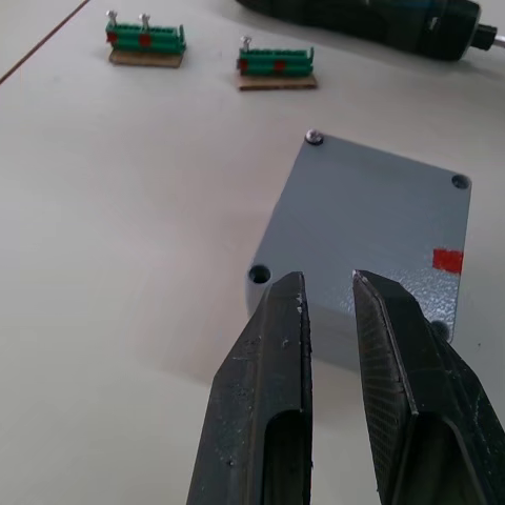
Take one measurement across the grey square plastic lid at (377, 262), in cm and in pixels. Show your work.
Real size ≈ 7.0 cm
Opposite edges: (266, 230), (458, 286)
Apparent size = √((458 − 266)² + (286 − 230)²) = 200 px
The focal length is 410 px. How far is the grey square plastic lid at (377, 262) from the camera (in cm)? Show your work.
Depth = focal length × real size / apparent size = 410 × 7.0 / 200 = 14.3 cm
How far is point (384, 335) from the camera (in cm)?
7.2
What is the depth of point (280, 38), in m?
0.29
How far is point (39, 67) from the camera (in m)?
0.26
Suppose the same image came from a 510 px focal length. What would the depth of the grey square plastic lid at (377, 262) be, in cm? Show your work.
Depth = focal length × real size / apparent size = 510 × 7.0 / 200 = 17.9 cm
